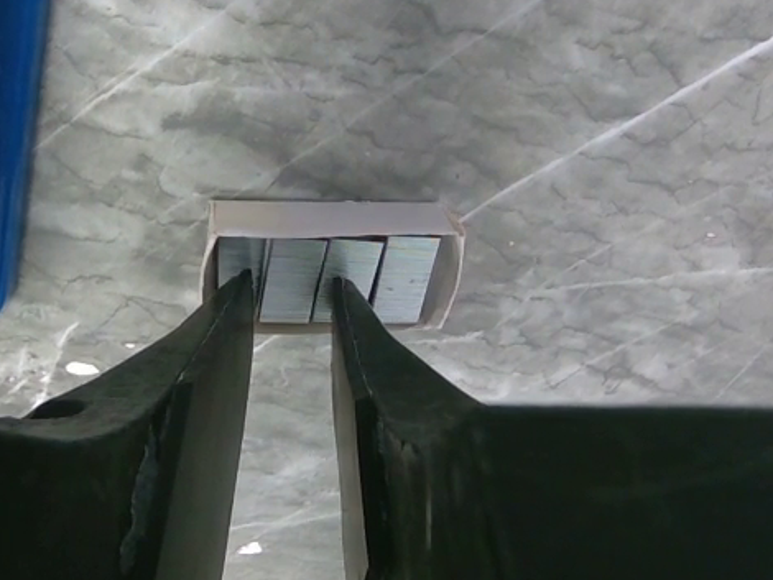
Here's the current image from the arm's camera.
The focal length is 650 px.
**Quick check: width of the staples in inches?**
0.5 inches.

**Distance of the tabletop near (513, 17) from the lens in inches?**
5.2 inches.

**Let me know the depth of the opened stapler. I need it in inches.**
4.6 inches.

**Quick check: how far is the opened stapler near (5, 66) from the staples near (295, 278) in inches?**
3.0 inches.

